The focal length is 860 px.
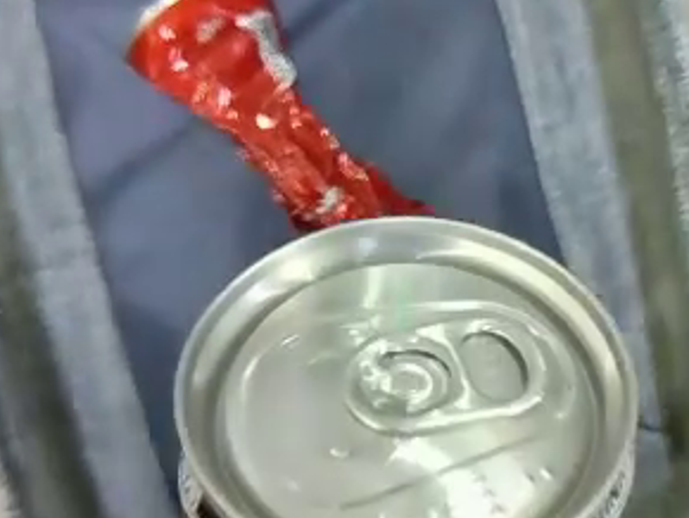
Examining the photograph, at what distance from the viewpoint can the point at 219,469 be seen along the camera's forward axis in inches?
3.98

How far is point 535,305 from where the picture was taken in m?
0.112

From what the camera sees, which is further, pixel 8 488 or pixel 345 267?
pixel 8 488

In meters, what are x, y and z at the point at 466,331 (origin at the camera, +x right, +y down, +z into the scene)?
(0.016, 0.009, 0.110)

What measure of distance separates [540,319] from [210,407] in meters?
0.044

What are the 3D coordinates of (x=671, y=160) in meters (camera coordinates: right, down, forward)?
(0.098, -0.030, 0.245)

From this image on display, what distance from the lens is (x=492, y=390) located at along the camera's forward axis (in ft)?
0.346

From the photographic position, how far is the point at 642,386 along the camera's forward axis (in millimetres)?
305

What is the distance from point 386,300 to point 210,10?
16.3 centimetres

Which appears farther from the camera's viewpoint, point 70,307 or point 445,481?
point 70,307

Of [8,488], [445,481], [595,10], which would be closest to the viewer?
[445,481]

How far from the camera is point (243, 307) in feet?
0.366

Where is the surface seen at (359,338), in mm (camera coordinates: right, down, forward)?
(2, 10, 110)

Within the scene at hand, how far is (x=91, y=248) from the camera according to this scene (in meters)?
0.296

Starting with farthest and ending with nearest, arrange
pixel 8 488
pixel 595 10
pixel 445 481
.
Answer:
pixel 595 10 > pixel 8 488 > pixel 445 481

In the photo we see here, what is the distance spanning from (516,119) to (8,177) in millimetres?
181

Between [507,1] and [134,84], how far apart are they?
5.35 inches

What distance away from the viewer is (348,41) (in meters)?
0.299

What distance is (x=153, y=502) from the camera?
0.299m

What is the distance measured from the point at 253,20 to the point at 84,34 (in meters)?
0.078

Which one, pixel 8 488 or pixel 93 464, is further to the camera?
pixel 93 464

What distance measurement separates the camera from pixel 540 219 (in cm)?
30.5

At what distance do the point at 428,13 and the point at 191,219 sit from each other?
0.112 m
